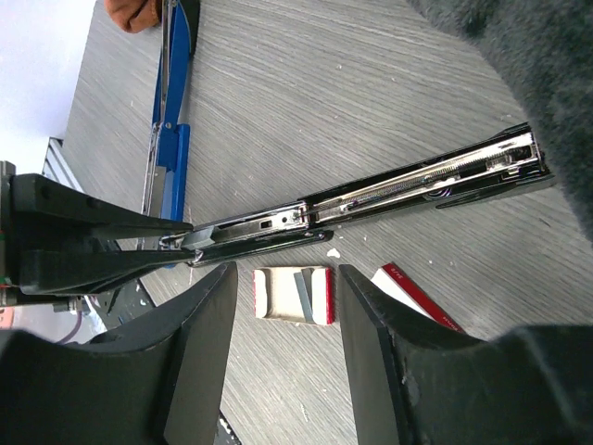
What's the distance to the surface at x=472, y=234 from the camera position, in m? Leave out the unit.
0.195
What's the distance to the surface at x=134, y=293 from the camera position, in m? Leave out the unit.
0.444
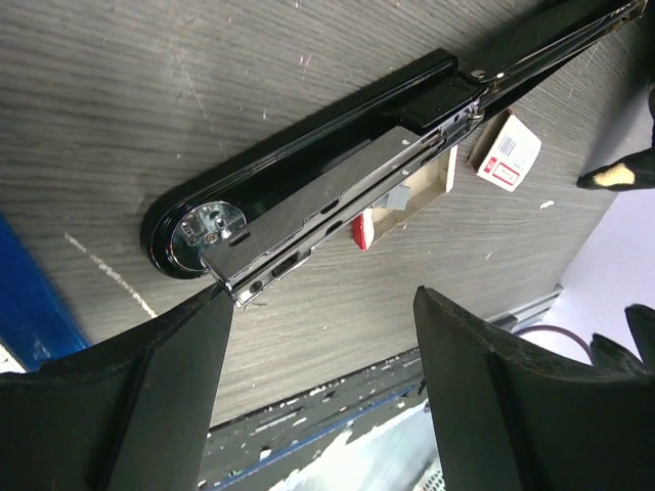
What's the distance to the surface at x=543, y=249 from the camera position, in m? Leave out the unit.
0.478
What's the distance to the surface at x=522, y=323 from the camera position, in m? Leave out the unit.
0.635
